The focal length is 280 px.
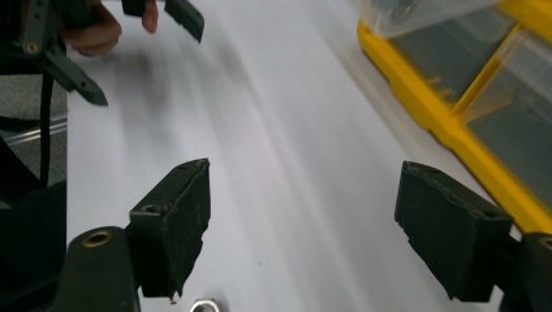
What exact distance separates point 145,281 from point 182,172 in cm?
3.2

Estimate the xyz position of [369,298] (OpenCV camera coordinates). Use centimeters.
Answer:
(6.2, 9.5, 18.7)

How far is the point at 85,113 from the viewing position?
28.2cm

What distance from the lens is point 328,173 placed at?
0.237m

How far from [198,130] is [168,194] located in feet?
0.658

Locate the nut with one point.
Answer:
[206, 306]

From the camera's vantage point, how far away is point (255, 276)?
198 millimetres

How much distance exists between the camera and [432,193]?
0.081 m

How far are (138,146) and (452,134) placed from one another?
0.270m

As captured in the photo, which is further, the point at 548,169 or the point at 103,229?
the point at 548,169

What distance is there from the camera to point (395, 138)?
25.3 cm

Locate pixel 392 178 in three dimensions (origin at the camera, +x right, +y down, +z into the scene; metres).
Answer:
(0.096, 0.019, 0.232)

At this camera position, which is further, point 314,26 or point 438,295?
point 314,26

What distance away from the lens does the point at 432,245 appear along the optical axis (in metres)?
0.081

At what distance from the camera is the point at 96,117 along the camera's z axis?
279 millimetres

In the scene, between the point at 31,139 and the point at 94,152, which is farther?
the point at 31,139

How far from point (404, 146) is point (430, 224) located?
182 millimetres

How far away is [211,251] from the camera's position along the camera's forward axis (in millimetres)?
208
